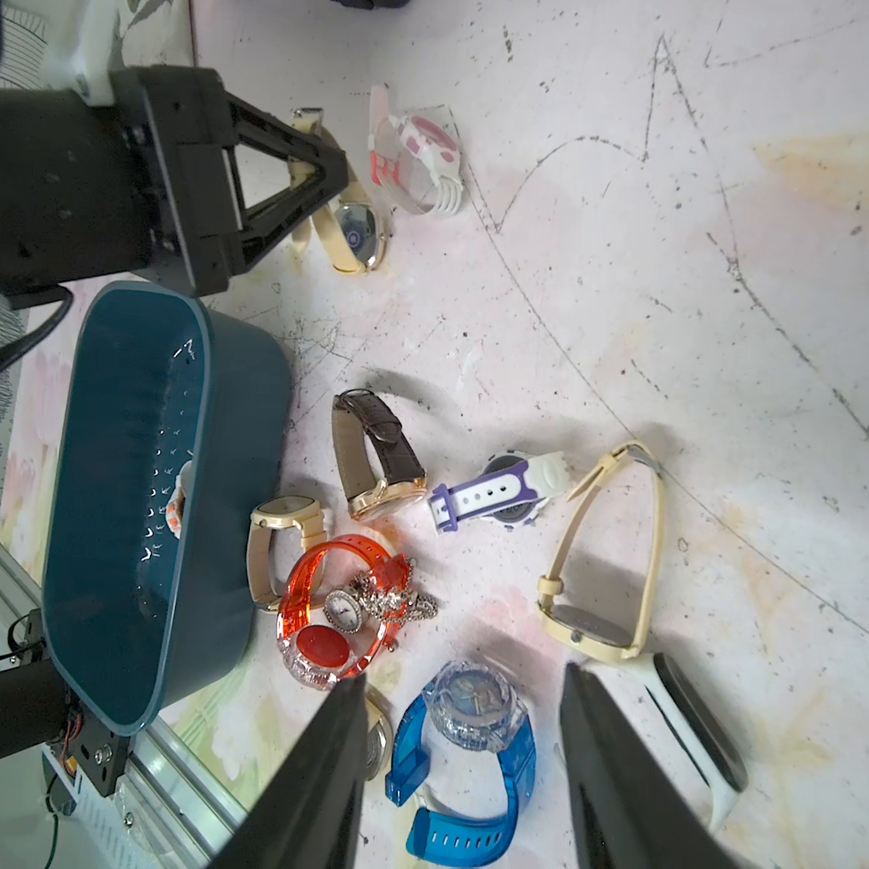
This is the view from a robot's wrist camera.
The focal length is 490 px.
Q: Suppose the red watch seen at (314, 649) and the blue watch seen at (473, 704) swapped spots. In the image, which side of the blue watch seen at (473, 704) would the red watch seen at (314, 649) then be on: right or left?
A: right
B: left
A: A
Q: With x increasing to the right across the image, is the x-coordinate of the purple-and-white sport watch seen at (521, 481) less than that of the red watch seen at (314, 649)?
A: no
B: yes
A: A
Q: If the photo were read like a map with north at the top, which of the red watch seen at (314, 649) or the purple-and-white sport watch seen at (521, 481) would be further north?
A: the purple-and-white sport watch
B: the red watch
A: A
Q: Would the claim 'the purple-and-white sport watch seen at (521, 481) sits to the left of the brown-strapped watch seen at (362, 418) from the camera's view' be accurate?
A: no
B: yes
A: A
